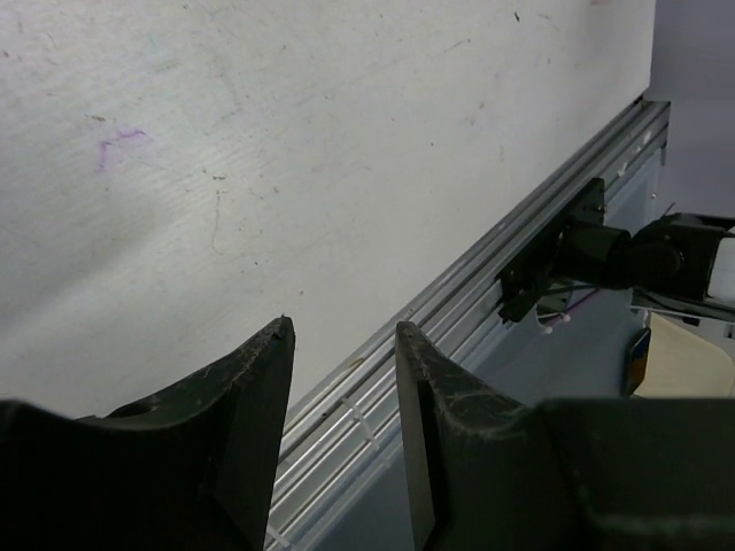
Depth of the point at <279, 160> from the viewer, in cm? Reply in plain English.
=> The z-distance from the camera to the point at <279, 160> is 24.4 cm.
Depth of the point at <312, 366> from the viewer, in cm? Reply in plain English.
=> The z-distance from the camera to the point at <312, 366> is 30.3 cm.
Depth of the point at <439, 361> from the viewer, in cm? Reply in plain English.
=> The z-distance from the camera to the point at <439, 361> is 10.5 cm.
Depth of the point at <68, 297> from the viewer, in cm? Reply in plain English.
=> The z-distance from the camera to the point at <68, 297> is 19.4 cm.
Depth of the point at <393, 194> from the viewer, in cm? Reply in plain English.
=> The z-distance from the camera to the point at <393, 194> is 30.9 cm.
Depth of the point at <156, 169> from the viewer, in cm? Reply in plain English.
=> The z-distance from the camera to the point at <156, 169> is 20.4 cm.
